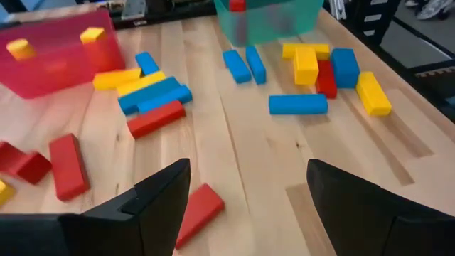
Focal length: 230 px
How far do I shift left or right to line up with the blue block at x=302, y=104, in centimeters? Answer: right by 8.5 cm
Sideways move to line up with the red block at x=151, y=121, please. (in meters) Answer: left by 0.114 m
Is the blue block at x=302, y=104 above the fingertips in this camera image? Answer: yes
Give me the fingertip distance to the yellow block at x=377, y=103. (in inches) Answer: 10.3 in
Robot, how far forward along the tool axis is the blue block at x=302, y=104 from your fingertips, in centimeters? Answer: 20.0 cm
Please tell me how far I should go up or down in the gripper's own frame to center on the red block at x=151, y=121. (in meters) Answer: down by 0.036 m
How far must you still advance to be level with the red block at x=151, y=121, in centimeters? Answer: 19.0 cm
